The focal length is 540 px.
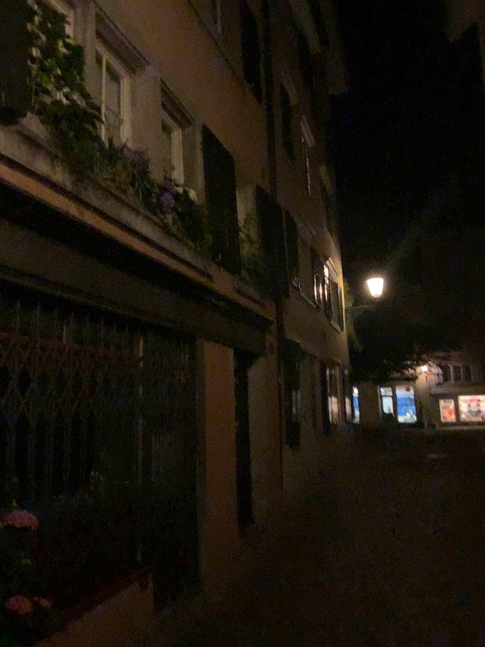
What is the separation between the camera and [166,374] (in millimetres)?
4484

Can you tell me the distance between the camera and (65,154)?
3.19 metres

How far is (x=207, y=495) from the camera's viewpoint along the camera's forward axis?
16.0ft

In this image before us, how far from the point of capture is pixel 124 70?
4488 mm

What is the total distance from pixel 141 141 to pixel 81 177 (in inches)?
56.0

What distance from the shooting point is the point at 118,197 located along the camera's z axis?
376 centimetres

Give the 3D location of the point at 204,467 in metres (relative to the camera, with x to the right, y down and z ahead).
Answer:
(-0.33, 1.37, 4.89)

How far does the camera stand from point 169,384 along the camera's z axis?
4.52m

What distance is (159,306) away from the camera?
417cm

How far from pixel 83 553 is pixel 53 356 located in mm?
1192

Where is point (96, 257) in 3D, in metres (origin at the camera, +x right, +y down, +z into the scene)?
(-0.93, -0.37, 3.43)

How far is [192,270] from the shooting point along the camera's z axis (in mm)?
4574

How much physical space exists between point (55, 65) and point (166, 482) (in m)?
3.06

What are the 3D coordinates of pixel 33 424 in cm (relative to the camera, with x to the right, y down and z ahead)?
(-112, 58, 288)

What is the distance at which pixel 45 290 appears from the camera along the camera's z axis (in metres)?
2.96
